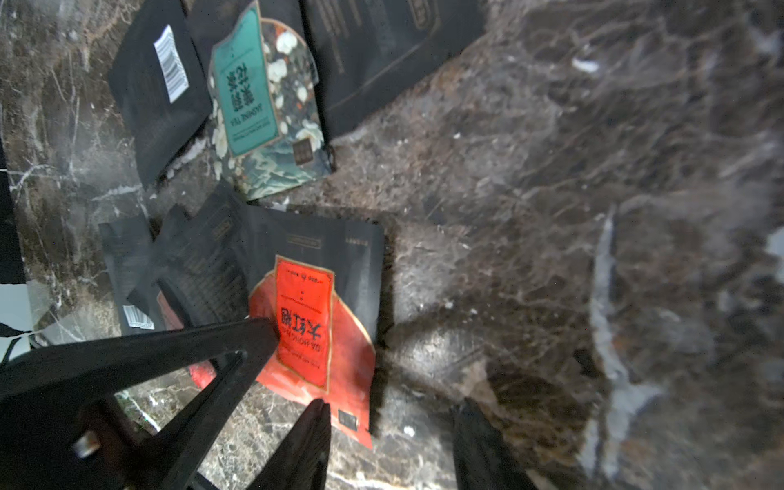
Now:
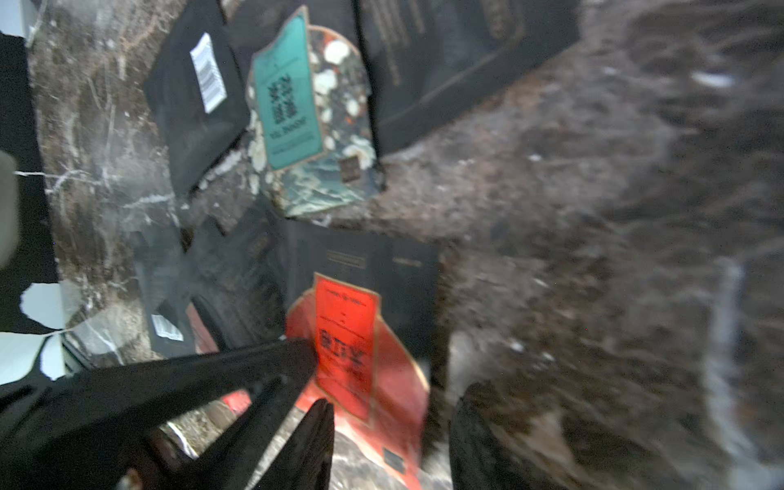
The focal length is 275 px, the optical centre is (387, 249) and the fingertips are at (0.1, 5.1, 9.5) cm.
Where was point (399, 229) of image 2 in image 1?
[348, 206]
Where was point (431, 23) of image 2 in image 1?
[366, 17]
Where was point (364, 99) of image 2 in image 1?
[312, 86]
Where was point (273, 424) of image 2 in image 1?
[234, 395]
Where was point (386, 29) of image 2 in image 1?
[329, 22]
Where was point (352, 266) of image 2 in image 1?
[309, 247]
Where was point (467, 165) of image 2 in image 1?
[403, 145]
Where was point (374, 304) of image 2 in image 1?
[329, 280]
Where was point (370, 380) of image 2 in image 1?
[326, 350]
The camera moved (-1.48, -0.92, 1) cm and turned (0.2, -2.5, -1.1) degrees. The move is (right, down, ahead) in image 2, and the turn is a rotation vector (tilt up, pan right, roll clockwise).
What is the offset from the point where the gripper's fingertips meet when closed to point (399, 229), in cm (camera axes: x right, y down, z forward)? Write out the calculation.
Match in image 1: (348, 206)
Lens distortion: small
Without the rotation = (348, 206) rotated by (-0.2, 2.5, 1.1) degrees = (361, 207)
Shift in x = 361 − 399 = -38 px
Pixels from centre = 361 − 387 = -26 px
Depth = (focal length × move right − pixels from centre × move ahead) ÷ shift = (275 × (-1.48) − (-26) × 1) ÷ (-38) = (-407 − (-26)) ÷ (-38) = -381 ÷ (-38) = 10.0 cm
Right of the camera = (x − centre x) × depth ÷ focal length = (399 − 387) × 10.0 ÷ 275 = 0.4 cm
Down from the camera = (y − centre y) × depth ÷ focal length = (229 − 249) × 10.0 ÷ 275 = -0.7 cm
Offset = (right, down, depth) − fingertips = (0.4, -0.7, 10.0) − (0.1, 5.1, 9.5) = (0.3, -5.8, 0.5) cm
Would closing now pinch that exact spot? no
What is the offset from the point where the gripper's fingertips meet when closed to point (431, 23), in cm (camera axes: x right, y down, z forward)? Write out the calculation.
Match in image 1: (366, 17)
Lens distortion: small
Without the rotation = (366, 17) rotated by (-0.2, 2.5, 1.1) degrees = (383, 19)
Shift in x = 383 − 431 = -48 px
Pixels from centre = 383 − 387 = -4 px
Depth = (focal length × move right − pixels from centre × move ahead) ÷ shift = (275 × (-1.48) − (-4) × 1) ÷ (-48) = (-407 − (-4)) ÷ (-48) = -403 ÷ (-48) = 8.4 cm
Right of the camera ≈ 1.3 cm
Down from the camera ≈ -6.5 cm
Offset = (right, down, depth) − fingertips = (1.3, -6.5, 8.4) − (0.1, 5.1, 9.5) = (1.2, -11.6, -1.1) cm
Would closing now pinch that exact spot? no
